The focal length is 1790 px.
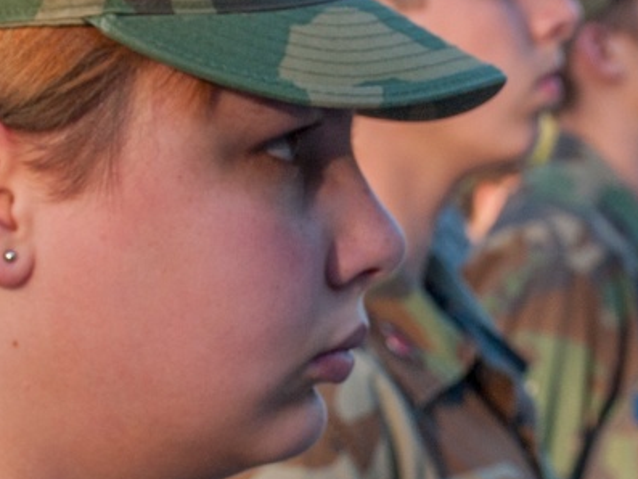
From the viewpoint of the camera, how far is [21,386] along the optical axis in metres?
1.38

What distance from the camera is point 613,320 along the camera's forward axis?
343 cm

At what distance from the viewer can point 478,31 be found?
2.83 m

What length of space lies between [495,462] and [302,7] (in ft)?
3.50

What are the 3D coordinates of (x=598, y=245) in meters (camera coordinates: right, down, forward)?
(0.55, 0.01, 3.54)

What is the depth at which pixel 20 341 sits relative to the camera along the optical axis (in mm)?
1376

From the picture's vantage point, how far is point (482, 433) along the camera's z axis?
94.5 inches

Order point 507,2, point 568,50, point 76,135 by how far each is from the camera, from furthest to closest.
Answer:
point 568,50
point 507,2
point 76,135

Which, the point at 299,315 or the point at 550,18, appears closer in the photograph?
the point at 299,315

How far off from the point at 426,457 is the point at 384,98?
0.94 m

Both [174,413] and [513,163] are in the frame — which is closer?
[174,413]

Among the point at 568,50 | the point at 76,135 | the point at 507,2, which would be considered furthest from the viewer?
the point at 568,50

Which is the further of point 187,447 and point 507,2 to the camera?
point 507,2

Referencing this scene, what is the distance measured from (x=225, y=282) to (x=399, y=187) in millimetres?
1290

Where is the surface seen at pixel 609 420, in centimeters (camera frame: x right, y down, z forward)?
(55, 34, 339)

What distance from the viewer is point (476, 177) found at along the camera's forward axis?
9.58 feet

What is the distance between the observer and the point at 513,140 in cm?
282

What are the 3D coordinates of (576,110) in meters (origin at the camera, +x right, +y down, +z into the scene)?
(0.60, -0.30, 4.16)

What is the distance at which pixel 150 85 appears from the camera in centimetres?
138

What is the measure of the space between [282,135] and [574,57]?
9.21ft

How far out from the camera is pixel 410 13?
2833 millimetres

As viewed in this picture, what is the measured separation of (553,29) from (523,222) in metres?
0.77

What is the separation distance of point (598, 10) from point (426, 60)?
106 inches
